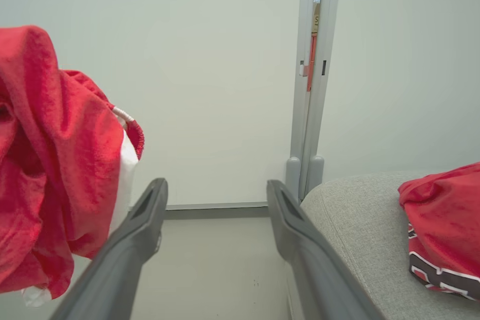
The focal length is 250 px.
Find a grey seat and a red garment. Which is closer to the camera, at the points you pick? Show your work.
Grey seat: at (356, 213), depth ≈ 33.8 cm
Red garment: at (466, 205), depth ≈ 19.8 cm
Compare the depths: 19.8 < 33.8
Answer: red garment
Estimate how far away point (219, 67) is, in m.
0.62
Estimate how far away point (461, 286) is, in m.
0.19
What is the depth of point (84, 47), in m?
0.61
